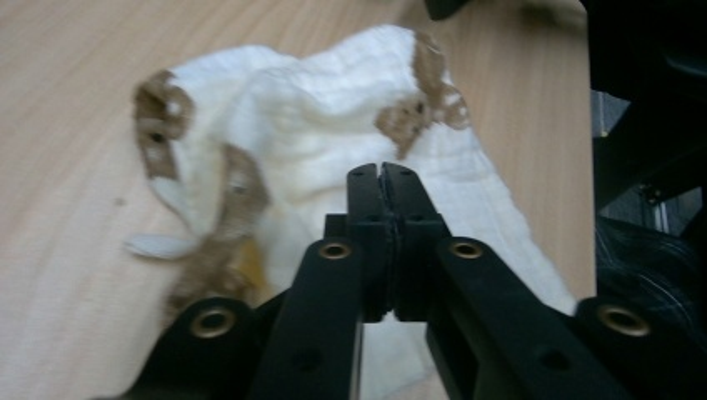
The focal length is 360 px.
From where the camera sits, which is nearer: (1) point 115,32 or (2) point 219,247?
(2) point 219,247

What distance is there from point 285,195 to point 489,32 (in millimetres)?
220

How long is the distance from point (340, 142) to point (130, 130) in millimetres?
98

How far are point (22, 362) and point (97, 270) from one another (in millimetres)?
35

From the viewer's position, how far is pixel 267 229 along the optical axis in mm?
147

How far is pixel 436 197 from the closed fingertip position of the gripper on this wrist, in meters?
0.085

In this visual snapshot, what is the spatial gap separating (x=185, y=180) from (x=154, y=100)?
43 millimetres

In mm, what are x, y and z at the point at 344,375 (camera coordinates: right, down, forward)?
(-1, 23, 47)

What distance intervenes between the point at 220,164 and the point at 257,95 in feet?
0.122

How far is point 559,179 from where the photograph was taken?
0.730 feet

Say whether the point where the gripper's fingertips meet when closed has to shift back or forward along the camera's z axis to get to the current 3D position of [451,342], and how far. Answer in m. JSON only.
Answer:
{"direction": "back", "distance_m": 0.043}

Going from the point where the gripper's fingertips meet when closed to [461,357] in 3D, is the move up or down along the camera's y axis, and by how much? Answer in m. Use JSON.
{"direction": "down", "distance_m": 0.027}

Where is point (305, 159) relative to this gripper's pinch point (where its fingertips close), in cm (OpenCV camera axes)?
(-3.2, -2.1, 5.5)

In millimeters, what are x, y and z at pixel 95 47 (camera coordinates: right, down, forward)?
(-131, -78, 183)

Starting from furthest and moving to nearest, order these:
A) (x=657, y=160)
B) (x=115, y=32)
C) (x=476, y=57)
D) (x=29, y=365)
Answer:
(x=657, y=160), (x=476, y=57), (x=115, y=32), (x=29, y=365)

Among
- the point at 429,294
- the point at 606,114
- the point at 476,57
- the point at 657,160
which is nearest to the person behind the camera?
the point at 429,294

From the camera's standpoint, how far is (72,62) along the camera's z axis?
176mm

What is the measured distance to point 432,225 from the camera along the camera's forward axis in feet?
0.255

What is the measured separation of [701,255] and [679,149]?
0.373 ft

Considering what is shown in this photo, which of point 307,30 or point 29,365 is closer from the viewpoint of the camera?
point 29,365

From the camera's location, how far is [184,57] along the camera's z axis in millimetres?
194

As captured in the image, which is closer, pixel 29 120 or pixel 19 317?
pixel 19 317

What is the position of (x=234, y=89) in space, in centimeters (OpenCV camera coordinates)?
(-5.7, -5.3, 17.3)

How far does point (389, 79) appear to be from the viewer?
187 millimetres

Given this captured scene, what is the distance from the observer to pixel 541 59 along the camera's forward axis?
10.91 inches

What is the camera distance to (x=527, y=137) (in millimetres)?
232

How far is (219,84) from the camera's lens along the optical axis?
17.4cm
